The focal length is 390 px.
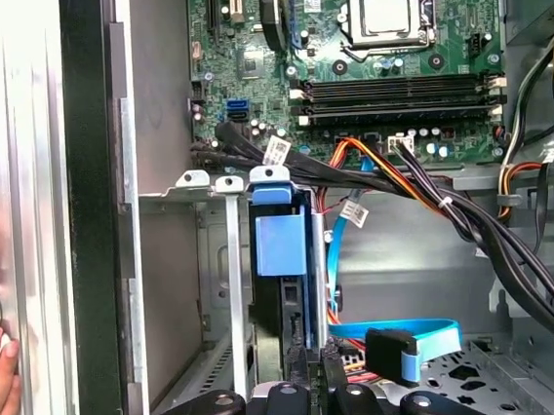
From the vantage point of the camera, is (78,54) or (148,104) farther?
(148,104)

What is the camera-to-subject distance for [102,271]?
15.9 centimetres

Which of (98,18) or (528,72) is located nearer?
(98,18)

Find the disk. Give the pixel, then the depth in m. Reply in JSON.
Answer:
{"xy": [283, 247], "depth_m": 0.168}

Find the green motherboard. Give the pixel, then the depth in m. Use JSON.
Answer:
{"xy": [388, 82], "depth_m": 0.294}

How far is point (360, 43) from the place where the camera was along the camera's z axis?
0.299 m

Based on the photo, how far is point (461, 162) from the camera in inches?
11.65

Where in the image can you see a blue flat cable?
(441, 340)

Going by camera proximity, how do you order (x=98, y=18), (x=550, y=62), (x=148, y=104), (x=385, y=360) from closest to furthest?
(x=385, y=360) < (x=98, y=18) < (x=148, y=104) < (x=550, y=62)

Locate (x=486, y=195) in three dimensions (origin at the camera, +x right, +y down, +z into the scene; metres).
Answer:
(0.169, -0.010, 0.303)

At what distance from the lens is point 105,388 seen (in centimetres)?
15.9

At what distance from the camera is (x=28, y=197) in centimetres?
35.1

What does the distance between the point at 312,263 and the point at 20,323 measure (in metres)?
0.314

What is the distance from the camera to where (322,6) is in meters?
0.306

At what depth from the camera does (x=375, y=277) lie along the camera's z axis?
31.8 cm

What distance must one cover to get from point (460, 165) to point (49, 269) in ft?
1.194

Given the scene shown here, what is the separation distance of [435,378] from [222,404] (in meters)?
0.207

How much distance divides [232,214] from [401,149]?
0.482ft

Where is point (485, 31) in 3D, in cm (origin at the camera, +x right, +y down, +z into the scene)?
(16.2, -13.7, 29.3)

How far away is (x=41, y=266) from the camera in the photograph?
350 millimetres
